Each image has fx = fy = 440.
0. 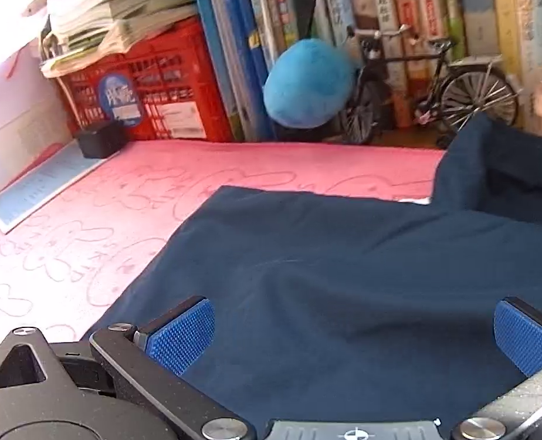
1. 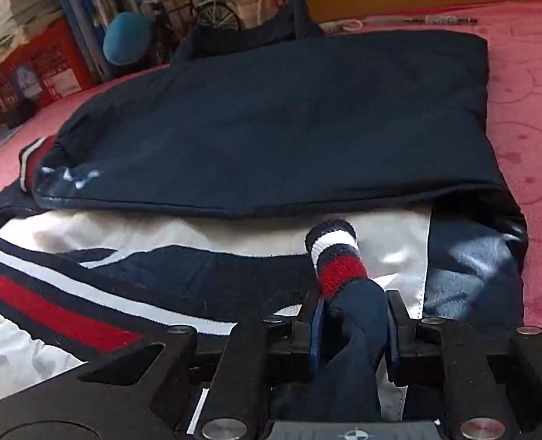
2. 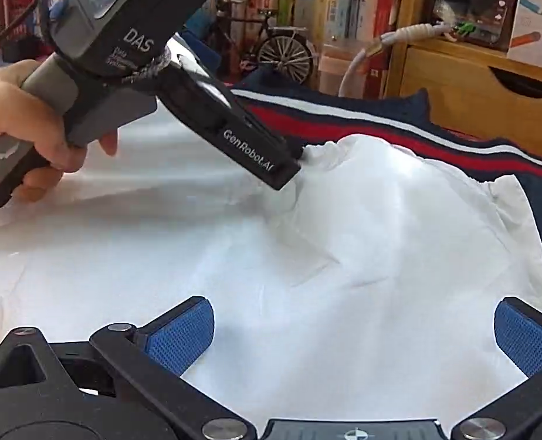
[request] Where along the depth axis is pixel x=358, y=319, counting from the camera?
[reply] around 17.8 cm
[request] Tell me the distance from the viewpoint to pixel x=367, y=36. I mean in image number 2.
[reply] around 41.2 cm
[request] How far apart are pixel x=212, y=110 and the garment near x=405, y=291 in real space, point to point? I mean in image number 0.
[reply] around 30.6 cm
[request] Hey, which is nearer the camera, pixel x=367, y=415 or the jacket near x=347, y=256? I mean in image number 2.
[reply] pixel x=367, y=415
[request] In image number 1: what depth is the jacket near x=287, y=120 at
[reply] around 28.9 cm
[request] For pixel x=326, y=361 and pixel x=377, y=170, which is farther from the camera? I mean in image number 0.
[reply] pixel x=377, y=170
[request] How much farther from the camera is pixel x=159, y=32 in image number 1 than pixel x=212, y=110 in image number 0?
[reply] 15.9 cm
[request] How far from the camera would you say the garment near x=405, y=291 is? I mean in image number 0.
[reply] around 18.2 cm
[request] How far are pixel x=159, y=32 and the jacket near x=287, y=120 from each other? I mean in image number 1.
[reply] around 40.3 cm
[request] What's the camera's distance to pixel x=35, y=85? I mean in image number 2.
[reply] around 18.6 cm
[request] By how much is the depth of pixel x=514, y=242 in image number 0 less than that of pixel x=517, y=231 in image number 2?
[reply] 2.9 cm
